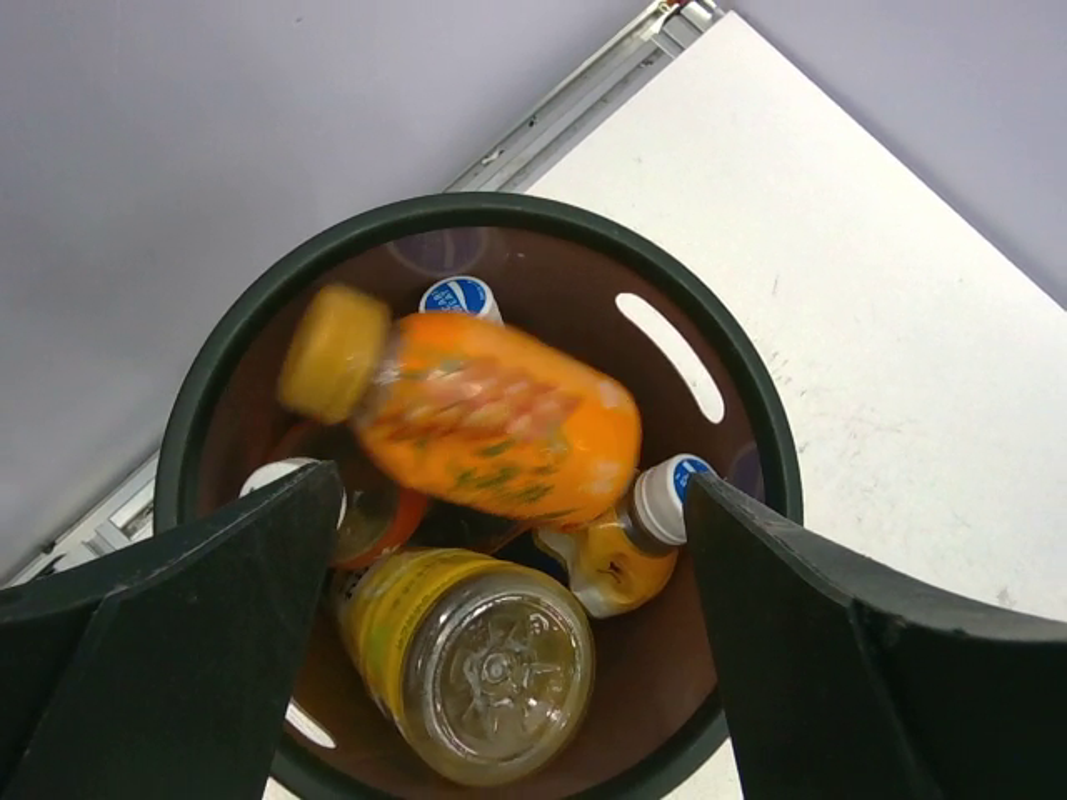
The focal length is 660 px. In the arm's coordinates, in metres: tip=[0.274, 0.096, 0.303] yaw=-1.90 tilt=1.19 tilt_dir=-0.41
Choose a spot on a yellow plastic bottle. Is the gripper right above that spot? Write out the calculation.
Yellow plastic bottle: pixel (475, 667)
Going straight down, the gripper lands at: (437, 560)
Offset right in the image ≈ 0.000 m
Offset up in the image ≈ -0.044 m
Image right, in the arm's axes = (cos(yaw), sin(yaw)) = (cos(-1.90), sin(-1.90)) = (-0.323, -0.946)
Image up, in the arm's axes = (-sin(yaw), cos(yaw)) = (0.946, -0.323)
Move = offset right × image right + offset up × image up = 0.000 × (-0.323, -0.946) + (-0.044) × (0.946, -0.323) = (-0.042, 0.014) m
Goal = tip + move = (0.274, 0.096) + (-0.042, 0.014) = (0.232, 0.110) m
Length of the move = √((-0.042)² + 0.014²) = 0.044 m
Lined up (within 0.02 m)? 0.044 ≥ 0.02, so no
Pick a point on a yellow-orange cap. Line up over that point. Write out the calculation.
Yellow-orange cap: pixel (334, 354)
Going straight down, the gripper lands at: (437, 560)
Offset right in the image ≈ -0.048 m
Offset up in the image ≈ 0.048 m
Image right, in the arm's axes = (cos(yaw), sin(yaw)) = (cos(-1.90), sin(-1.90)) = (-0.323, -0.946)
Image up, in the arm's axes = (-sin(yaw), cos(yaw)) = (0.946, -0.323)
Move = offset right × image right + offset up × image up = -0.048 × (-0.323, -0.946) + 0.048 × (0.946, -0.323) = (0.061, 0.030) m
Goal = tip + move = (0.274, 0.096) + (0.061, 0.030) = (0.335, 0.126) m
Length of the move = √(0.061² + 0.030²) = 0.068 m
Lined up to begin with (within 0.02 m)? 0.068 ≥ 0.02, so no
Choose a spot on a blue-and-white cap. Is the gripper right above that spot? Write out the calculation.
Blue-and-white cap: pixel (666, 499)
Going straight down, the gripper lands at: (437, 560)
Offset right in the image ≈ 0.067 m
Offset up in the image ≈ 0.010 m
Image right, in the arm's axes = (cos(yaw), sin(yaw)) = (cos(-1.90), sin(-1.90)) = (-0.323, -0.946)
Image up, in the arm's axes = (-sin(yaw), cos(yaw)) = (0.946, -0.323)
Move = offset right × image right + offset up × image up = 0.067 × (-0.323, -0.946) + 0.010 × (0.946, -0.323) = (-0.012, -0.067) m
Goal = tip + move = (0.274, 0.096) + (-0.012, -0.067) = (0.262, 0.029) m
Length of the move = √((-0.012)² + (-0.067)²) = 0.068 m
Lined up (within 0.02 m)? 0.068 ≥ 0.02, so no
